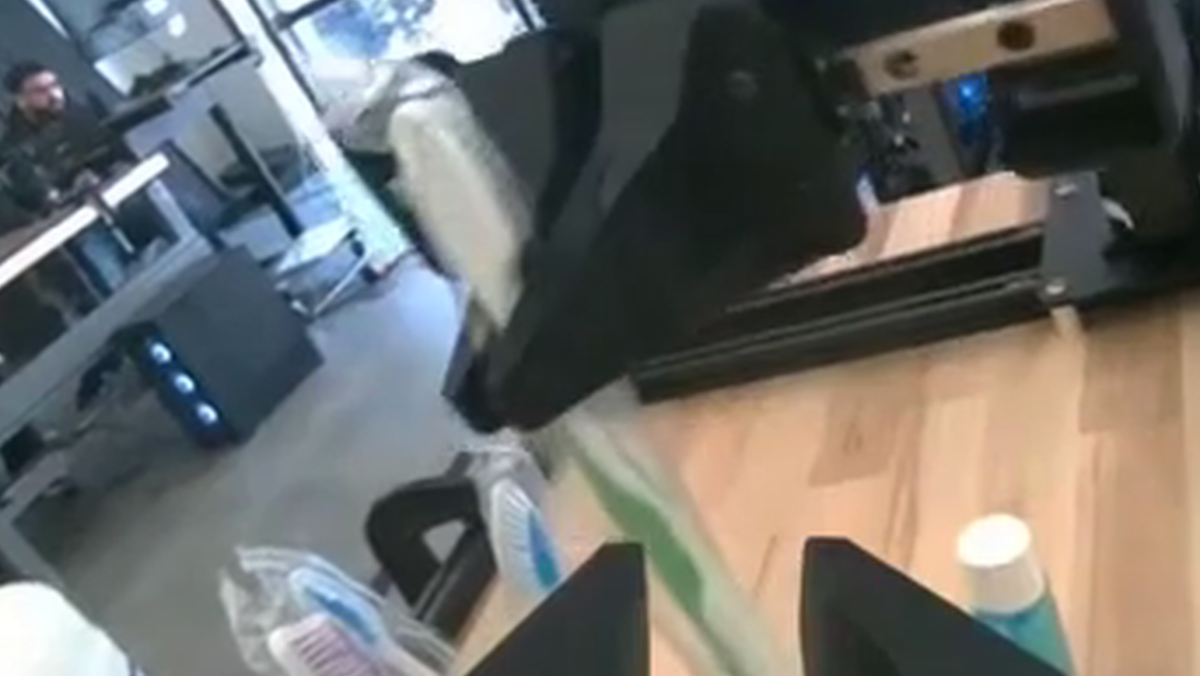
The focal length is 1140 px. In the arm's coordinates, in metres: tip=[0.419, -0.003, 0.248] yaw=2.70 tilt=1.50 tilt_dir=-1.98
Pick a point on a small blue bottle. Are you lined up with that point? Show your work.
Small blue bottle: pixel (1009, 586)
Going straight down, the gripper lands: below the picture
Offset right in the picture ≈ 0.034 m
Offset up in the picture ≈ 0.185 m
Picture right, in the arm's axes = (cos(yaw), sin(yaw)) = (cos(2.70), sin(2.70)) = (-0.904, 0.427)
Picture up, in the arm's axes = (-sin(yaw), cos(yaw)) = (-0.427, -0.904)
Move = offset right · picture right + offset up · picture up = 0.034 · (-0.904, 0.427) + 0.185 · (-0.427, -0.904) = (-0.110, -0.153) m
New position = tip + move = (0.419, -0.003) + (-0.110, -0.153) = (0.309, -0.156) m
Distance to move = √((-0.110)² + (-0.153)²) = 0.188 m
Lined up (within 0.02 m)? 0.188 ≥ 0.02, so no
